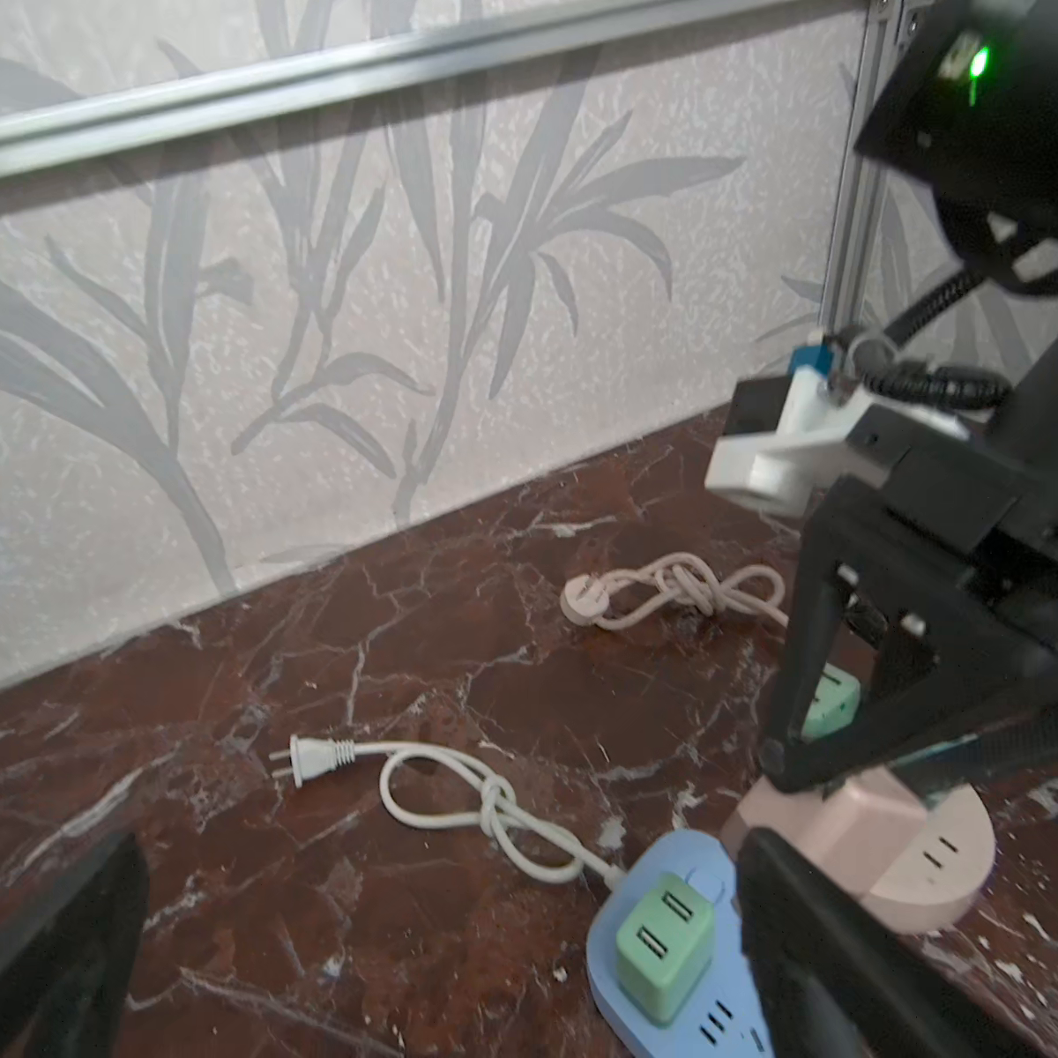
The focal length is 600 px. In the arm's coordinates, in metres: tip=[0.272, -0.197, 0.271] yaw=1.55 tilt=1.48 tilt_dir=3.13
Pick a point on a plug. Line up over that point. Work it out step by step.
Plug: pixel (666, 935)
Spot straight below the gripper: below the picture
Error right in the picture ≈ 0.066 m
Error up in the picture ≈ 0.069 m
Picture right, in the arm's axes = (cos(yaw), sin(yaw)) = (cos(1.55), sin(1.55)) = (0.021, 1.000)
Picture up, in the arm's axes = (-sin(yaw), cos(yaw)) = (-1.000, 0.021)
Move = error right × picture right + error up × picture up = 0.066 × (0.021, 1.000) + 0.069 × (-1.000, 0.021) = (-0.068, 0.067) m
New position = tip + move = (0.272, -0.197) + (-0.068, 0.067) = (0.204, -0.130) m
Distance to move = √((-0.068)² + 0.067²) = 0.095 m
Already lined up (within 0.02 m)? 0.095 ≥ 0.02, so no
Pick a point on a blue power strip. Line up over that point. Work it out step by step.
Blue power strip: pixel (719, 1023)
Spot straight below the gripper: below the picture
Error right in the picture ≈ 0.086 m
Error up in the picture ≈ 0.057 m
Picture right, in the arm's axes = (cos(yaw), sin(yaw)) = (cos(1.55), sin(1.55)) = (0.021, 1.000)
Picture up, in the arm's axes = (-sin(yaw), cos(yaw)) = (-1.000, 0.021)
Move = error right × picture right + error up × picture up = 0.086 × (0.021, 1.000) + 0.057 × (-1.000, 0.021) = (-0.055, 0.087) m
New position = tip + move = (0.272, -0.197) + (-0.055, 0.087) = (0.217, -0.110) m
Distance to move = √((-0.055)² + 0.087²) = 0.103 m
Already lined up (within 0.02 m)? 0.103 ≥ 0.02, so no
